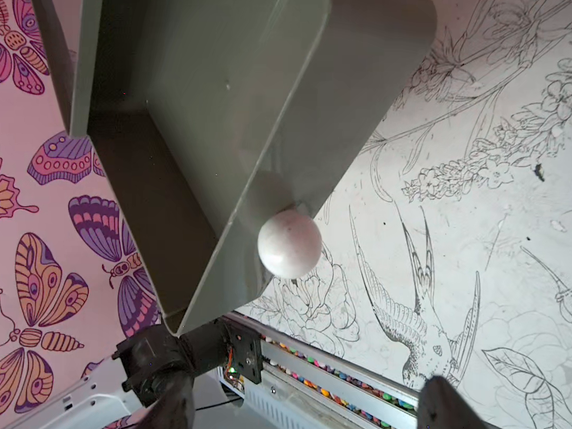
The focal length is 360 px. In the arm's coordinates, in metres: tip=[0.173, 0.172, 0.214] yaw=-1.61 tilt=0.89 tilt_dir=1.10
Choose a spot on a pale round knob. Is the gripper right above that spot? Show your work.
Pale round knob: at (290, 234)
Going straight down, the gripper lands at: (548, 250)
Offset right in the image: about -0.047 m
Offset up in the image: about 0.029 m
Image right, in the arm's axes = (cos(yaw), sin(yaw)) = (cos(-1.61), sin(-1.61)) = (-0.039, -0.999)
Image up, in the arm's axes = (-sin(yaw), cos(yaw)) = (0.999, -0.039)
Move = offset right * image right + offset up * image up = -0.047 * (-0.039, -0.999) + 0.029 * (0.999, -0.039) = (0.031, 0.046) m
Goal = tip + move = (0.173, 0.172) + (0.031, 0.046) = (0.204, 0.218) m
Distance to move = sqrt(0.031^2 + 0.046^2) = 0.055 m
Lined up (within 0.02 m)? 0.055 >= 0.02, so no
